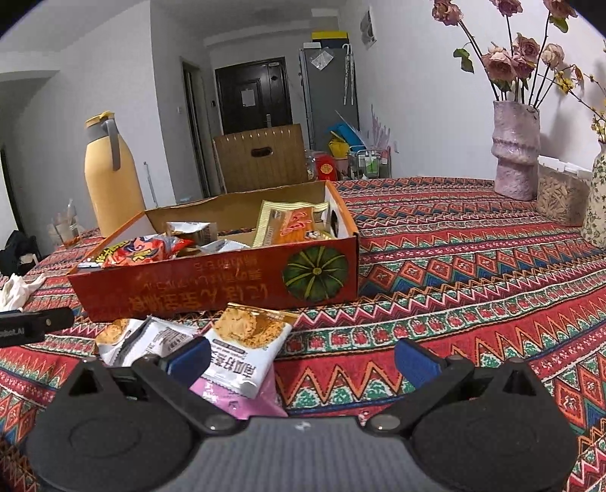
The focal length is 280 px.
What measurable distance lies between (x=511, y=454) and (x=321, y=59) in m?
3.285

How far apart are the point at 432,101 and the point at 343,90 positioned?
1.865m

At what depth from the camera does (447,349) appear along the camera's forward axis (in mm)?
200

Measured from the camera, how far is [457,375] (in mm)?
73

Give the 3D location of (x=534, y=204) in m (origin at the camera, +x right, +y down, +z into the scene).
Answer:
(0.556, -0.164, 0.494)

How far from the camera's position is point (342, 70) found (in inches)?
95.93

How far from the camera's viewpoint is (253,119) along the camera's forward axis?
13.934 feet

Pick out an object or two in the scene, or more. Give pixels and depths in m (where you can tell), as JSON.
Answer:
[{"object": "white biscuit packet", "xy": [246, 341], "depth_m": 0.193}, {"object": "pink vase", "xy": [517, 151], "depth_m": 0.461}, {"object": "clear container", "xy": [561, 197]}, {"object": "floral vase", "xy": [597, 197]}]

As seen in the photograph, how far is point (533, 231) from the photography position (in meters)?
0.370

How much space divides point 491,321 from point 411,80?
158.3 centimetres

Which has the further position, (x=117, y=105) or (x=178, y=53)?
(x=178, y=53)

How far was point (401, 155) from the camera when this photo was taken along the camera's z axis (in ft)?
5.529

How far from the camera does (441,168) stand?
1.182 metres

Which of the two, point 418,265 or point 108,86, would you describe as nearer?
point 418,265

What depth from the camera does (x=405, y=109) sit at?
144.1 cm

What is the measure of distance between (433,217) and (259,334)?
1.266ft

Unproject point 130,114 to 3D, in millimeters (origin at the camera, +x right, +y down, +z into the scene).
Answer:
(-1781, -1620, 2139)

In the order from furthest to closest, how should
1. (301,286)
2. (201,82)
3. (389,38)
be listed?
1. (201,82)
2. (389,38)
3. (301,286)
